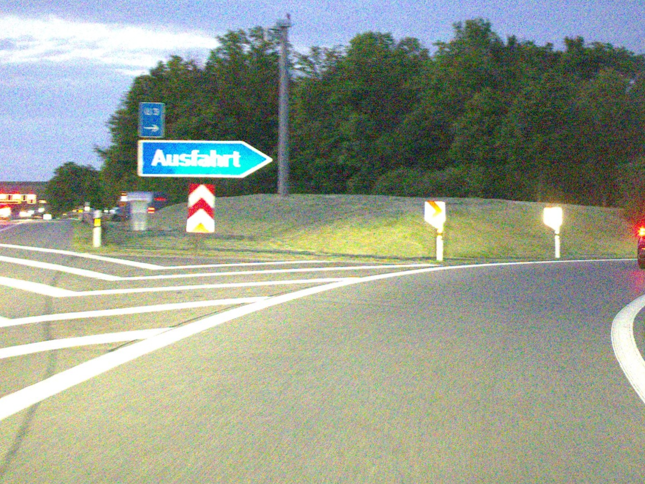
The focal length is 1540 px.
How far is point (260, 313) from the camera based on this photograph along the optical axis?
1928 centimetres

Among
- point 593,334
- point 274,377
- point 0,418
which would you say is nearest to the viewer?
point 0,418

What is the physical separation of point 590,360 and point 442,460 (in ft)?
22.8

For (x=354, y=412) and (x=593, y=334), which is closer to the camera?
(x=354, y=412)

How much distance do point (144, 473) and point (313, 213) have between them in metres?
48.2

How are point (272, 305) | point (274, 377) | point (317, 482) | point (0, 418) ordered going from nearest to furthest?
point (317, 482)
point (0, 418)
point (274, 377)
point (272, 305)

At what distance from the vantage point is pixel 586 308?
24383 millimetres

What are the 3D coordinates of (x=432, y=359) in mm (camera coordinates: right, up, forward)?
(1072, -1138, 14990)

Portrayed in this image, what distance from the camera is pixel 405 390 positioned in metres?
12.5

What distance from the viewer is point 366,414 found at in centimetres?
1095

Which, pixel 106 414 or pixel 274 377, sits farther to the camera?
pixel 274 377

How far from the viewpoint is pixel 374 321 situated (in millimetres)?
19242

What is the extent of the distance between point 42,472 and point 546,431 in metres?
3.77

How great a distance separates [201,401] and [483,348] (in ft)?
18.5

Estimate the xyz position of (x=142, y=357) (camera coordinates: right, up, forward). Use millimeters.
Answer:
(-1632, -1036, 13990)

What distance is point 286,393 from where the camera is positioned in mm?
11937

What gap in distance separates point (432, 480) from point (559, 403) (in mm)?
3862

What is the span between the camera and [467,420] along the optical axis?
35.8ft

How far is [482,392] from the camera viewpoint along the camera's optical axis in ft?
41.3

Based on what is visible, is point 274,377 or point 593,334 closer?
point 274,377

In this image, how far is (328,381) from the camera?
1283 centimetres

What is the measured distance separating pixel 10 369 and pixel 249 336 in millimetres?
3995

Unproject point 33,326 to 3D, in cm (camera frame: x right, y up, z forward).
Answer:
(-309, -90, 1655)
